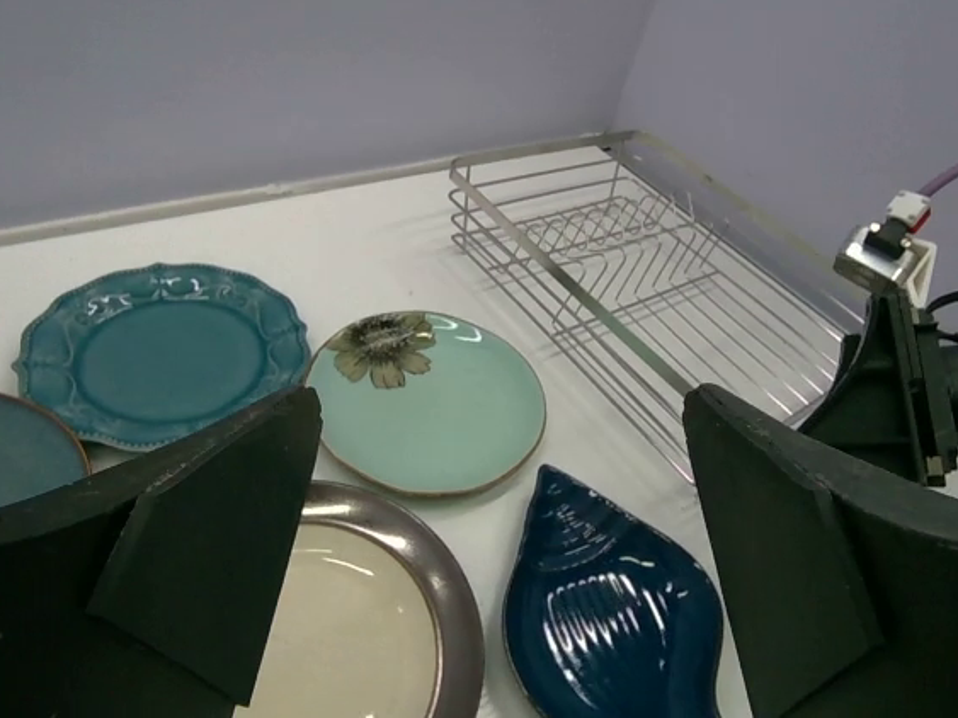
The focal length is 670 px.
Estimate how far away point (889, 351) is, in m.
0.339
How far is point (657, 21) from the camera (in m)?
0.958
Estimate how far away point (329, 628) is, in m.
0.412
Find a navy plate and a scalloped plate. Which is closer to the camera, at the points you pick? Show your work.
Navy plate: at (611, 608), depth ≈ 43.7 cm
Scalloped plate: at (142, 356), depth ≈ 51.9 cm
Depths: 43.7 < 51.9
Closer: navy plate
